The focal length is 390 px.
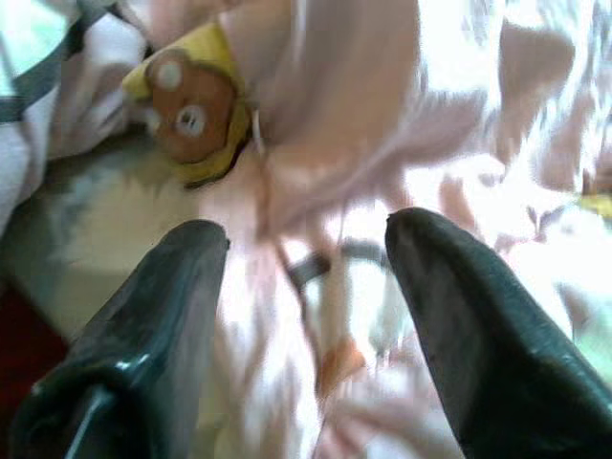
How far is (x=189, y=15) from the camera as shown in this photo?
18.0 centimetres

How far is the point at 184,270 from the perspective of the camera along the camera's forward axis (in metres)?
0.069

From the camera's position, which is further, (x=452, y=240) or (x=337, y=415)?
(x=337, y=415)

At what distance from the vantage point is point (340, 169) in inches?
6.19

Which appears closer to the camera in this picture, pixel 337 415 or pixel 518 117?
pixel 337 415

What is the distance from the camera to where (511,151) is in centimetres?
17.8

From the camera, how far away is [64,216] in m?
0.188

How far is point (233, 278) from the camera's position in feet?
0.511

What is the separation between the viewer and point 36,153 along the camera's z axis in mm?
162

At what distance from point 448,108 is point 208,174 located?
108 millimetres

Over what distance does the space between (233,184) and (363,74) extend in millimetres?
71

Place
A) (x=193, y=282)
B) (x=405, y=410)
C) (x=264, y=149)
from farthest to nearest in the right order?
(x=264, y=149) > (x=405, y=410) > (x=193, y=282)

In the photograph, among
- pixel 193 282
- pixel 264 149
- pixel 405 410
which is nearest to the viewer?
pixel 193 282

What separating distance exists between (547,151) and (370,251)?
10.2 cm

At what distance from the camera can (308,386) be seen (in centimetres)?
14.1

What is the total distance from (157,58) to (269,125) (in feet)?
0.167

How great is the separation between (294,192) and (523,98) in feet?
0.386

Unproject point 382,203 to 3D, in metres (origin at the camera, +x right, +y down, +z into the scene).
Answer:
(0.034, -0.011, 0.165)

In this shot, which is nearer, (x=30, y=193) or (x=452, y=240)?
(x=452, y=240)

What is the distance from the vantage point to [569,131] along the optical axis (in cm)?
18.0

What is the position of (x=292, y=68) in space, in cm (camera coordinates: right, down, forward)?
(-0.5, -6.2, 14.6)

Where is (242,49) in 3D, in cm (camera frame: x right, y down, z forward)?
(-2.4, -6.9, 14.6)

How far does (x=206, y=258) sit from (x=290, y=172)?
0.088 meters
